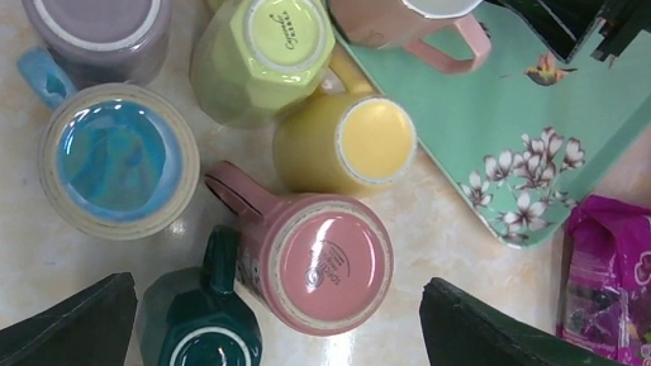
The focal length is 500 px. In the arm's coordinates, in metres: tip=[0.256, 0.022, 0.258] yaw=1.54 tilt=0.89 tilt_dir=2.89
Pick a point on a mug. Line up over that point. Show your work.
Mug: pixel (317, 255)
Going straight down, the gripper lands at: (195, 250)
Gap right in the picture ≈ 0.060 m
Gap up in the picture ≈ 0.002 m
Picture right, in the arm's axes = (cos(yaw), sin(yaw)) = (cos(1.54), sin(1.54)) = (0.031, 1.000)
Picture up, in the arm's axes = (-sin(yaw), cos(yaw)) = (-1.000, 0.031)
Move = gap right × picture right + gap up × picture up = 0.060 × (0.031, 1.000) + 0.002 × (-1.000, 0.031) = (0.000, 0.060) m
Target = tip + move = (0.256, 0.022) + (0.000, 0.060) = (0.256, 0.082) m
Length of the move = √(0.000² + 0.060²) = 0.060 m
Lined up before moving (within 0.02 m)? 0.060 ≥ 0.02, so no
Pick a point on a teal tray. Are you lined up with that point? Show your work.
Teal tray: pixel (527, 131)
Going straight down, the gripper lands at: (195, 250)
Gap right in the picture ≈ 0.303 m
Gap up in the picture ≈ 0.104 m
Picture right, in the arm's axes = (cos(yaw), sin(yaw)) = (cos(1.54), sin(1.54)) = (0.031, 1.000)
Picture up, in the arm's axes = (-sin(yaw), cos(yaw)) = (-1.000, 0.031)
Move = gap right × picture right + gap up × picture up = 0.303 × (0.031, 1.000) + 0.104 × (-1.000, 0.031) = (-0.095, 0.306) m
Target = tip + move = (0.256, 0.022) + (-0.095, 0.306) = (0.161, 0.328) m
Length of the move = √((-0.095)² + 0.306²) = 0.320 m
Lined up (within 0.02 m)? 0.320 ≥ 0.02, so no
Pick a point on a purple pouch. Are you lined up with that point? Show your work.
Purple pouch: pixel (617, 289)
Going straight down, the gripper lands at: (195, 250)
Gap right in the picture ≈ 0.347 m
Gap up in the picture ≈ -0.036 m
Picture right, in the arm's axes = (cos(yaw), sin(yaw)) = (cos(1.54), sin(1.54)) = (0.031, 1.000)
Picture up, in the arm's axes = (-sin(yaw), cos(yaw)) = (-1.000, 0.031)
Move = gap right × picture right + gap up × picture up = 0.347 × (0.031, 1.000) + (-0.036) × (-1.000, 0.031) = (0.047, 0.346) m
Target = tip + move = (0.256, 0.022) + (0.047, 0.346) = (0.303, 0.368) m
Length of the move = √(0.047² + 0.346²) = 0.349 m
Lined up (within 0.02 m)? 0.349 ≥ 0.02, so no
